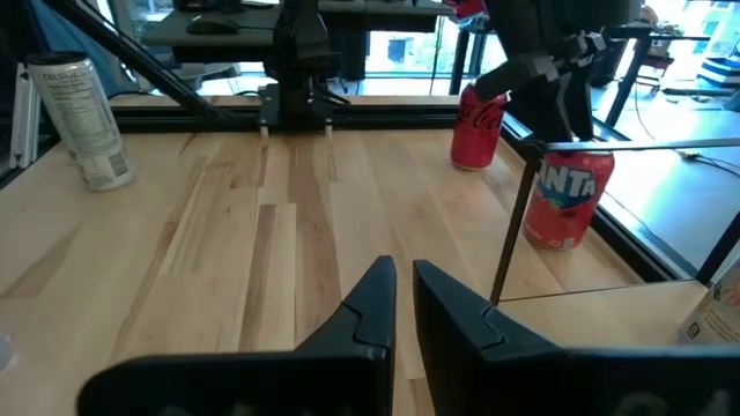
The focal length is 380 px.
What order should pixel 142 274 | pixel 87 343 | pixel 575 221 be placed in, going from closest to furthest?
pixel 87 343 < pixel 142 274 < pixel 575 221

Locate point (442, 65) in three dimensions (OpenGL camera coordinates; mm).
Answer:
(597, 1318, -3428)

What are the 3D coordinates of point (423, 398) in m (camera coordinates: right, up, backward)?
(0.035, -0.142, -0.280)

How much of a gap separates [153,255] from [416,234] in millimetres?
283

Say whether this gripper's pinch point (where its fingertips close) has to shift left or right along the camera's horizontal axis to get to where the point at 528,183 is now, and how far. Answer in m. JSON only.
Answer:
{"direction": "right", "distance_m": 0.086}

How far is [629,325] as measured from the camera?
29.0cm

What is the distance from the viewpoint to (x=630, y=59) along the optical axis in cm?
310.0

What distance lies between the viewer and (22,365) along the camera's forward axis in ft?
0.920

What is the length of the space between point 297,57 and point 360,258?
34.2cm

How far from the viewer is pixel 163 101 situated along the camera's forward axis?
0.685 metres

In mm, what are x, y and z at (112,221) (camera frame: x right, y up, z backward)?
(-301, -14, -423)

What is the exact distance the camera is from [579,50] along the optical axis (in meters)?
0.332

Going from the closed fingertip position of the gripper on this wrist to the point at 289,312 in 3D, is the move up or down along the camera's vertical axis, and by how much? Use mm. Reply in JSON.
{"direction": "down", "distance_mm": 74}

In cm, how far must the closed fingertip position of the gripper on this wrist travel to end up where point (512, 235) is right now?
17.3

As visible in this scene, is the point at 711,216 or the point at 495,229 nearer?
the point at 495,229

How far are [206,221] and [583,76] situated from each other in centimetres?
42.8

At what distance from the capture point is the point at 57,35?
53.0 centimetres

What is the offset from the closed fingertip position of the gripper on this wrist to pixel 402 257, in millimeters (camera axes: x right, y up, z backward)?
(17, -33, -297)

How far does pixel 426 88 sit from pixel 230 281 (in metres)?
3.379

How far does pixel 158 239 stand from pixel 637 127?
3.644m

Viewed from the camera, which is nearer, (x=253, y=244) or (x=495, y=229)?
(x=253, y=244)

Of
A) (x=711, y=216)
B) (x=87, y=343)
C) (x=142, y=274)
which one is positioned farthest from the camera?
(x=711, y=216)

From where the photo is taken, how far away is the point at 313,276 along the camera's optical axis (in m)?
0.374

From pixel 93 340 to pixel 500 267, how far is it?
0.328 meters

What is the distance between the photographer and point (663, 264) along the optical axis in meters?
0.386

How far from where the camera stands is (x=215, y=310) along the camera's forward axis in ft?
1.091
